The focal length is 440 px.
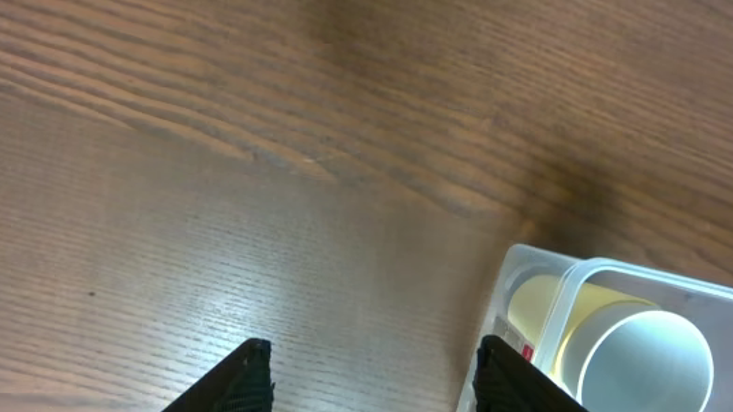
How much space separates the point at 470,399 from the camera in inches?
13.18

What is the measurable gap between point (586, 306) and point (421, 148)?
5.58 inches

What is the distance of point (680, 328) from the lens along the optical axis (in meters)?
0.235

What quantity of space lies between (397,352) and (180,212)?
0.180 meters

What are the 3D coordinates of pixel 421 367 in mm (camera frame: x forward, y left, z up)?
(326, -40, -119)

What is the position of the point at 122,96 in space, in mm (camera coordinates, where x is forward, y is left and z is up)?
(276, 154, 69)

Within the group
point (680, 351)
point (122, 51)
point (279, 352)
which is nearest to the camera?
point (680, 351)

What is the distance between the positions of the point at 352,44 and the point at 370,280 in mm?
161

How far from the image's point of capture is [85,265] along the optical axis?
0.935ft

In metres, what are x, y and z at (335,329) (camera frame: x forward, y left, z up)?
(0.314, 0.022, -0.087)

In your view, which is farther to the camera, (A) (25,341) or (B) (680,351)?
(A) (25,341)

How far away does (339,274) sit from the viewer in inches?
12.18

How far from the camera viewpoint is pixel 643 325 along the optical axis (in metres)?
0.244

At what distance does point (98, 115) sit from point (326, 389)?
0.239 metres

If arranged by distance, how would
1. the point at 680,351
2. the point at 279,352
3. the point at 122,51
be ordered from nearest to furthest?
the point at 680,351 < the point at 122,51 < the point at 279,352

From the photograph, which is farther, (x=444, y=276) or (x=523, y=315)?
(x=444, y=276)

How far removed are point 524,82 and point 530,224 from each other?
0.102 meters

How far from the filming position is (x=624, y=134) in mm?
326

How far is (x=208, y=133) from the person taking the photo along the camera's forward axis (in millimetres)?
286

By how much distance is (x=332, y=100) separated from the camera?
0.966 ft

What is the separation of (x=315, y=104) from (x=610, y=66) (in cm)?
21.4

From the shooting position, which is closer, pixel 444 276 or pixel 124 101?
pixel 124 101

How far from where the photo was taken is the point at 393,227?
31.1 centimetres
